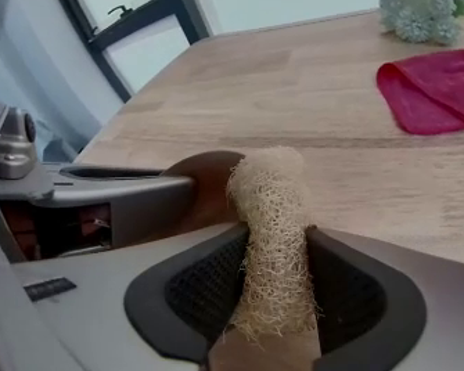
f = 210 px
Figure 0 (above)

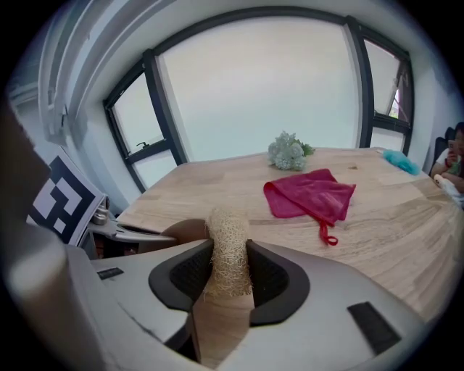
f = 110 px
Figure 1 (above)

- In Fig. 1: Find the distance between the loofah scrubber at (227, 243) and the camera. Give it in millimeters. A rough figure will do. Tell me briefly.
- Around 100mm.
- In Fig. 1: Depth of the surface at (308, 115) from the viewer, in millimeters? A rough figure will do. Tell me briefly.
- About 617mm.
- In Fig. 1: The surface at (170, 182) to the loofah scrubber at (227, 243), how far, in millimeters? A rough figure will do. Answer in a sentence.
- They're about 428mm apart.
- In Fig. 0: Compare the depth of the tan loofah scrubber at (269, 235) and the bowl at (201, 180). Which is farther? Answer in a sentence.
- That would be the bowl.
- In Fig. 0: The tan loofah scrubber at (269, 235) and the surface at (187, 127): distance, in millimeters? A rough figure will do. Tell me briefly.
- Just about 213mm.
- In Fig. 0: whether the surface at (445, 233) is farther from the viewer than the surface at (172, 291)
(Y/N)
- Y.
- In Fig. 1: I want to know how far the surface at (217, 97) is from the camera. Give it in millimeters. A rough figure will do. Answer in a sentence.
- Its depth is about 671mm.
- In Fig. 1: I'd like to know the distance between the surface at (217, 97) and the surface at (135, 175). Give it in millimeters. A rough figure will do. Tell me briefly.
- About 1392mm, straight-line.
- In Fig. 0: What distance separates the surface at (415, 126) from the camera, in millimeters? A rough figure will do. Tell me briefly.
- 130mm or so.
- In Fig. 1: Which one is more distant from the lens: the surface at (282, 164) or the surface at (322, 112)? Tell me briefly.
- Probably the surface at (322, 112).
